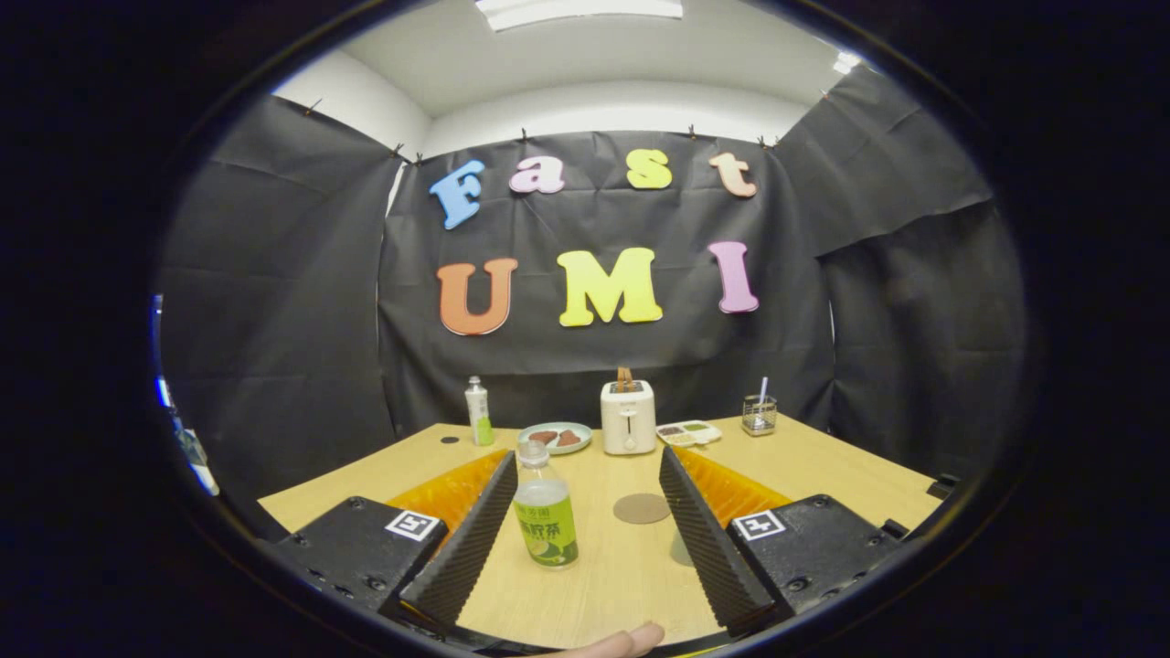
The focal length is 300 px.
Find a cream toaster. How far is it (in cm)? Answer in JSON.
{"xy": [627, 394], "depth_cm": 62.8}
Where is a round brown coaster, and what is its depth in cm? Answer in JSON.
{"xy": [643, 508], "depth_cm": 37.3}
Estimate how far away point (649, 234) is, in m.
0.99
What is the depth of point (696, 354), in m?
0.93
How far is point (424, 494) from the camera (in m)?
0.09
